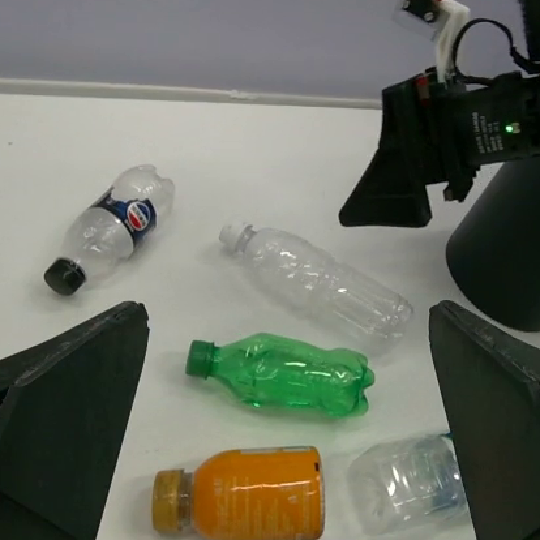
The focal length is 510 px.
<question>Suppose the cap located at (64, 277) were carried across to the other side of the gripper. Would the gripper then be to the left of it, as the camera sees it?</question>
<answer>yes</answer>
<question>Which side of the cap located at (64, 277) do I nudge, right or left, so it ends up closer to the middle of the image?</question>
<answer>left</answer>
